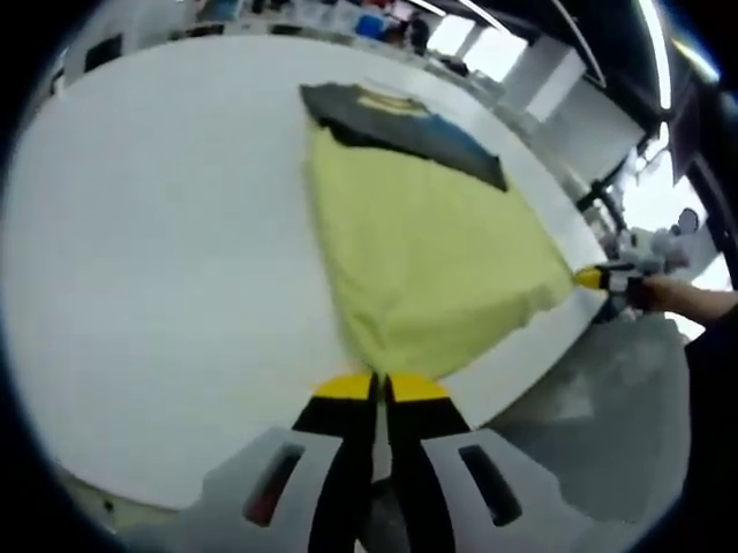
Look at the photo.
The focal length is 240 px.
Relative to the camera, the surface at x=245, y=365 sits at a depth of 10.1 centimetres.
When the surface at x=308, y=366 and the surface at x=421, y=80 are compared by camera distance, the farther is the surface at x=421, y=80.
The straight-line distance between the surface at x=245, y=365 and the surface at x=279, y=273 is 5.6 centimetres.
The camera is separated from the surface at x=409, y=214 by 20.0 centimetres.
